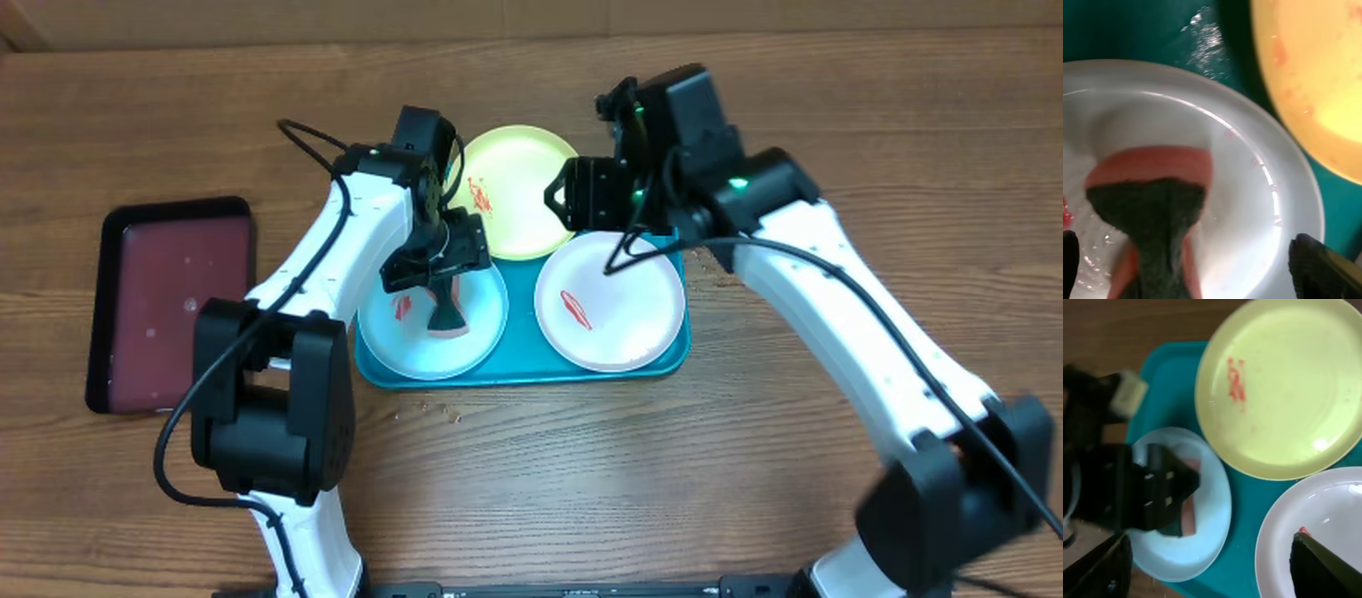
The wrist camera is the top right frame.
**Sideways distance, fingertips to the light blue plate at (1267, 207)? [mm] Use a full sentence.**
Relative to the jaws, the side-to-side position of the light blue plate at (1267, 207) is 45 mm right.

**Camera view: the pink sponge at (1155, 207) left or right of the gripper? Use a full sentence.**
Relative to the end effector, the pink sponge at (1155, 207) falls on the left.

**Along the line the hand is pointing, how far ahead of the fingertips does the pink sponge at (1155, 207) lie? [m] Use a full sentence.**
The axial distance from the jaws to the pink sponge at (1155, 207) is 0.010 m.

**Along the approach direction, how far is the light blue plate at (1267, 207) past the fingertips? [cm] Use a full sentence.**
The fingertips would come level with the light blue plate at (1267, 207) after a forward move of 4.4 cm.

